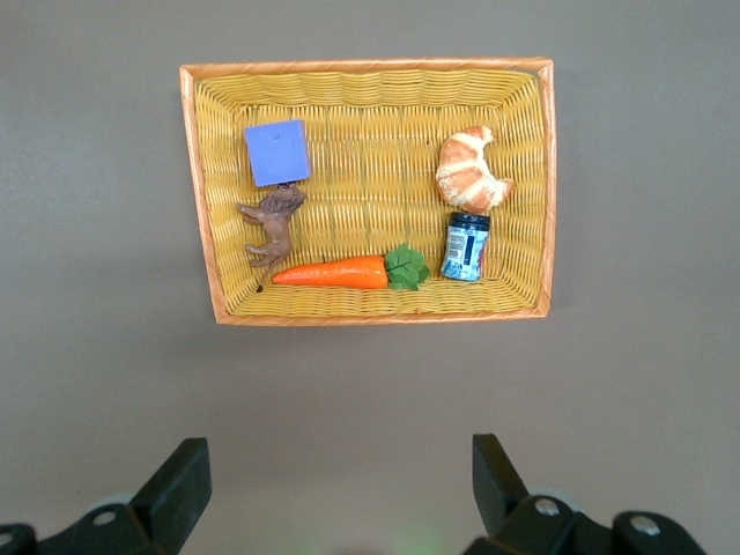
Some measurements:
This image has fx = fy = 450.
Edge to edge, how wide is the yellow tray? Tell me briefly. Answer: 283 mm or so.
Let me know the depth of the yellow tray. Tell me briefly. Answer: 530 mm, roughly.
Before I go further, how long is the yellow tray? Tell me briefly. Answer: About 398 mm.
